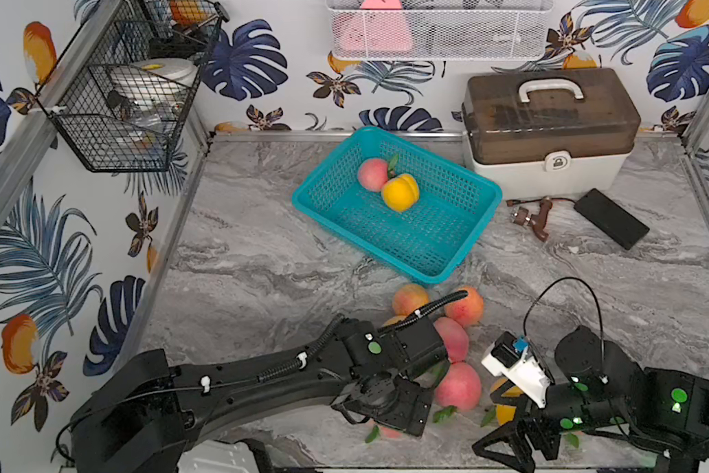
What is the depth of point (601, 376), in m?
0.554
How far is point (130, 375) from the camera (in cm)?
44.6
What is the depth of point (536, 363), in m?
0.642
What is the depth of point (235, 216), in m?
1.093
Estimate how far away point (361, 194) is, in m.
1.135
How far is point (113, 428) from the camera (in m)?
0.447
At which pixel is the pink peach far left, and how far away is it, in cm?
(372, 173), 108.6 cm
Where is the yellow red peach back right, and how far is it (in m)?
(401, 192), 1.053 m
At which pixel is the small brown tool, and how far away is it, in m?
(522, 216), 1.056 m
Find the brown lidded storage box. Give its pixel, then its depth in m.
(564, 135), 0.994 m
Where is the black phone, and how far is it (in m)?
(626, 230), 1.063 m
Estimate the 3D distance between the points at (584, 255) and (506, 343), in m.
0.458
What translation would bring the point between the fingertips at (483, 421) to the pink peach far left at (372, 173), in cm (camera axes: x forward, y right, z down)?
38.5, -18.8, -35.4
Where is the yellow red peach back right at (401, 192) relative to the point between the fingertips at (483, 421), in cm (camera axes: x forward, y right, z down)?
35.1, -12.5, -31.5
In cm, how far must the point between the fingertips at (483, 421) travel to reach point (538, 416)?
10.7
